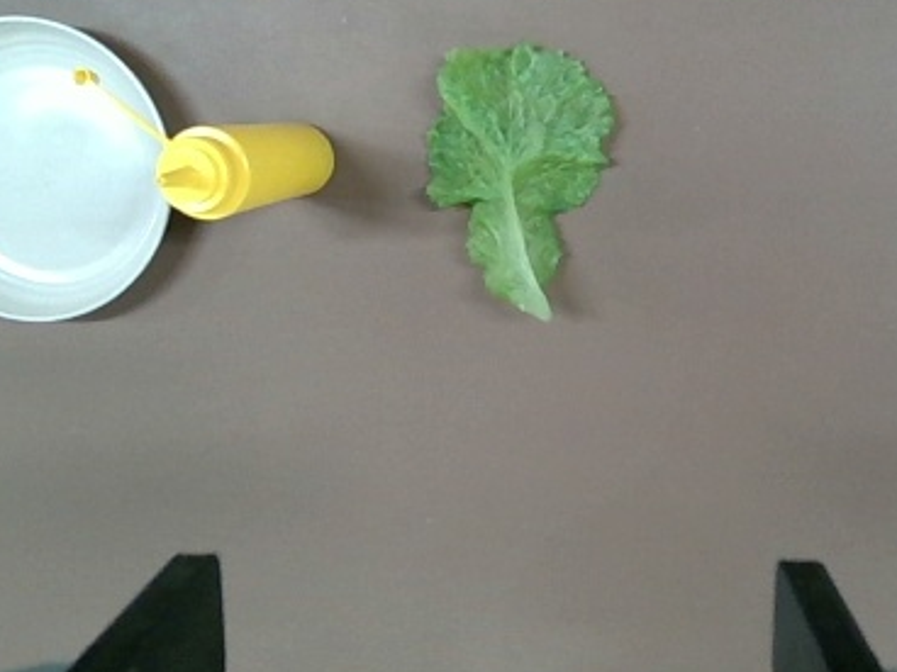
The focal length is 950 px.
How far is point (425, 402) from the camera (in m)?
0.628
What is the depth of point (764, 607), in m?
0.625
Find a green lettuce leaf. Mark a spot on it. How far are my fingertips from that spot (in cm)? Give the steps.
Where the fingertips would meet: pixel (507, 583), depth ≈ 16.4 cm
Green lettuce leaf: pixel (517, 140), depth ≈ 58.2 cm
Ahead = object depth - fingertip depth = 58.2 - 16.4 = 41.8 cm
Right of the fingertips ≈ -2.1 cm
Down from the fingertips ≈ -12.2 cm
Straight-line distance = sqrt(ahead^2 + right^2 + down^2) = sqrt(41.8^2 + (-2.1)^2 + (-12.2)^2) = 43.6 cm
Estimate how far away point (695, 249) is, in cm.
59.9
